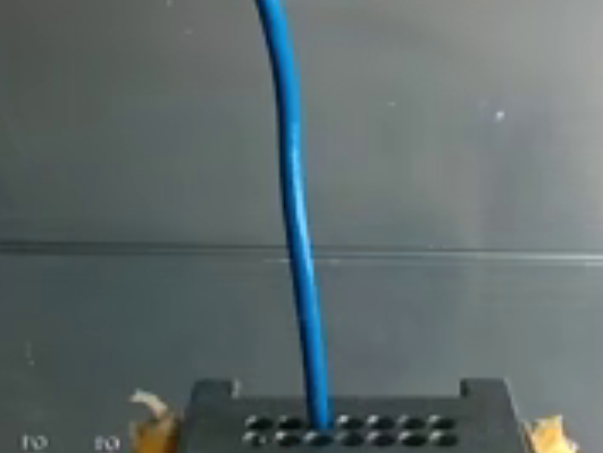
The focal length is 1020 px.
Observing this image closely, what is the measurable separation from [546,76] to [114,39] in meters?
0.11

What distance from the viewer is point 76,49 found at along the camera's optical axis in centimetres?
26.4

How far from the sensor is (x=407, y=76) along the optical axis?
257mm

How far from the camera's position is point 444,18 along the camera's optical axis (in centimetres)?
25.5

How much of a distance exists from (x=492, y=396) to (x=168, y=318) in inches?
5.89

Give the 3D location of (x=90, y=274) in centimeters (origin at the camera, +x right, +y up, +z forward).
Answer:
(-5.5, -1.3, 27.0)

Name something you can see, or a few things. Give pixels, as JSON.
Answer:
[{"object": "blue cable", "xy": [291, 168]}]

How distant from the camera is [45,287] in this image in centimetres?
27.2

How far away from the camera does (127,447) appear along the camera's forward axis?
27.4cm

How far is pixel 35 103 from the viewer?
0.27 meters

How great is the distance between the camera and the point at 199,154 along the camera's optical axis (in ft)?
0.87

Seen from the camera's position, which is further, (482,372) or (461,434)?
(482,372)

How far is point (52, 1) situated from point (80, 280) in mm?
70

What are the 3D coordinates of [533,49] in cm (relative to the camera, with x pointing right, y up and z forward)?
(5.7, 4.3, 25.3)

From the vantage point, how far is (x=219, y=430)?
128 millimetres

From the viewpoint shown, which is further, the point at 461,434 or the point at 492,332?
the point at 492,332
